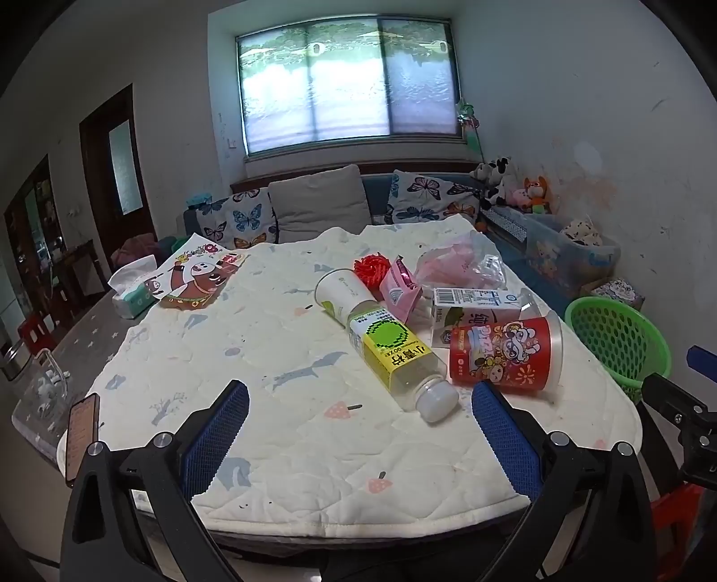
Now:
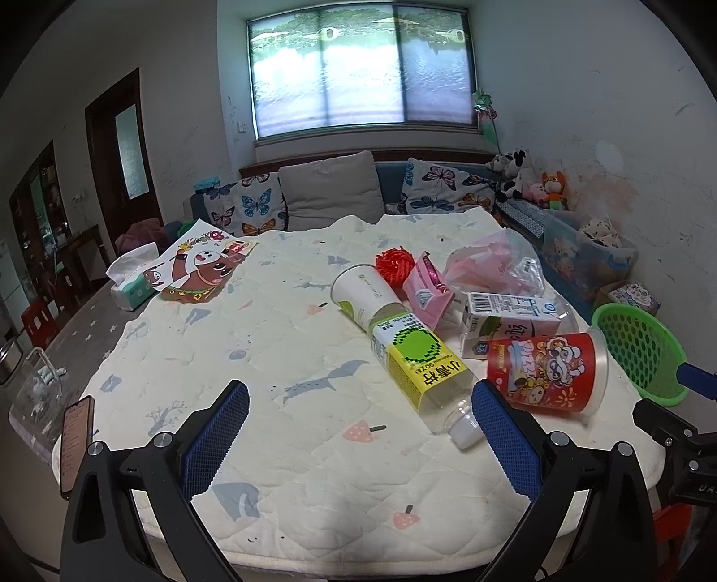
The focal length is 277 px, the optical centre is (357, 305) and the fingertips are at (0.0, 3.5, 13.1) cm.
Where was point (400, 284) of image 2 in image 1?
[377, 286]
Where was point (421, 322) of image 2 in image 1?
[392, 316]
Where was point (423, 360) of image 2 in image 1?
[391, 345]
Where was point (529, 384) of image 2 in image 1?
[488, 363]
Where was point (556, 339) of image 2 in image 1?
[512, 323]
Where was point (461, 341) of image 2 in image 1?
[431, 332]
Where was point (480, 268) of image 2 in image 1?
[445, 266]
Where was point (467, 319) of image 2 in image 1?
[434, 312]
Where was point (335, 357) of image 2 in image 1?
[319, 350]
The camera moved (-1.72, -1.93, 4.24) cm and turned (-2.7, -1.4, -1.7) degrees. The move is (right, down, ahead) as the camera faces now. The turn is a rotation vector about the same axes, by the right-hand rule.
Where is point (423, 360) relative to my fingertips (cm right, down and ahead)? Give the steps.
In image 1: (391, 345)
Lens distortion: small
Without the rotation = (391, 345) rotated by (2.7, 1.4, 1.7) degrees = (397, 333)
Disparity in y = 333 - 360 = -27 px
Pixels from centre = 333 - 305 = 28 px
Depth = (focal length × move down - pixels from centre × move ahead) / disparity = (277 × (-1.93) - 28 × 4.24) / (-27) = (-534.61 - 118.72) / (-27) = -653.33 / (-27) = 24.2 cm
Right of the camera ≈ 6.0 cm
Down from the camera ≈ 5.0 cm
From the fingertips = (right, down, depth) - fingertips = (6.0, 5.0, 24.2) - (0.0, 3.5, 13.1) = (6.0, 1.5, 11.1) cm
Is that point where the fingertips would close? no
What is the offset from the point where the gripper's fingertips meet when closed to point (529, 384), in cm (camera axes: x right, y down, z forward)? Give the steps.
In image 1: (488, 363)
Lens distortion: too large to triangulate
Estimated depth ≈ 19.6 cm
Right of the camera ≈ 14.7 cm
Down from the camera ≈ 6.8 cm
From the fingertips = (right, down, depth) - fingertips = (14.7, 6.8, 19.6) - (0.0, 3.5, 13.1) = (14.7, 3.3, 6.5) cm
Is that point where the fingertips would close? no
